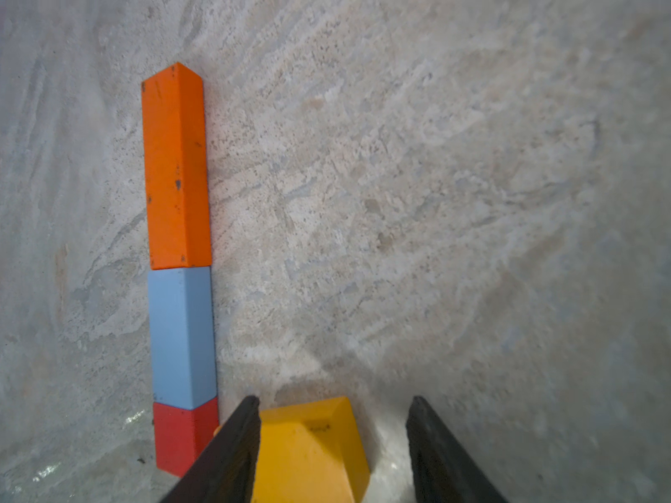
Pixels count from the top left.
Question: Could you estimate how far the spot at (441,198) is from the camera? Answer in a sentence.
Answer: The camera is separated from the spot at (441,198) by 94 mm.

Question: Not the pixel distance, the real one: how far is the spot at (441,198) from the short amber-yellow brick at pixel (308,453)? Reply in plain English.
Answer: Straight-line distance, the spot at (441,198) to the short amber-yellow brick at pixel (308,453): 94 mm.

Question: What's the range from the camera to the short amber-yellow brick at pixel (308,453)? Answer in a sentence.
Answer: The short amber-yellow brick at pixel (308,453) sits 99 mm from the camera.

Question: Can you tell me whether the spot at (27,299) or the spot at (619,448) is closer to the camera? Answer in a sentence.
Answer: Measured from the camera, the closer of the spot at (27,299) and the spot at (619,448) is the spot at (619,448).

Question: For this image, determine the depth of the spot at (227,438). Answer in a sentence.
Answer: The distance from the camera to the spot at (227,438) is 75 mm.

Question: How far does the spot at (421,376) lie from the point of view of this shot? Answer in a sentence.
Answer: The range from the camera to the spot at (421,376) is 97 mm.

